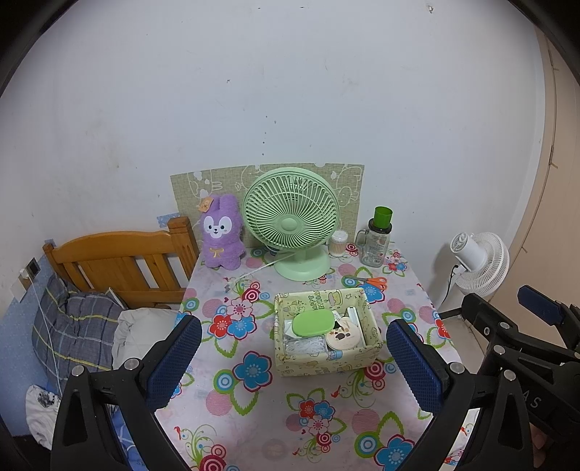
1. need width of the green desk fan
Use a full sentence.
The span of the green desk fan from edge to edge is 0.216 metres.
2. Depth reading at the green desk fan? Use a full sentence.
The distance from the camera to the green desk fan is 0.446 metres.
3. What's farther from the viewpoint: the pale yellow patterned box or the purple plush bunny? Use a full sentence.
In this photo, of the pale yellow patterned box and the purple plush bunny, the more distant one is the purple plush bunny.
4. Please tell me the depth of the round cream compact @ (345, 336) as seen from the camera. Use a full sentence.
The estimated depth of the round cream compact @ (345, 336) from the camera is 0.424 metres.
